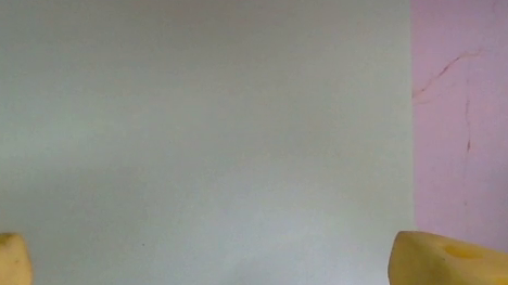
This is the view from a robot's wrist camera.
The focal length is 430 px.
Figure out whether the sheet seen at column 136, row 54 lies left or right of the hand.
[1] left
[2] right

1

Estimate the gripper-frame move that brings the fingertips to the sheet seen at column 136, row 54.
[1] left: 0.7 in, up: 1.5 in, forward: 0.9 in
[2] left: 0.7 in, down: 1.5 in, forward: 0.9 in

1

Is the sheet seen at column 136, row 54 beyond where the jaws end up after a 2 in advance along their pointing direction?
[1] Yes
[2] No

2

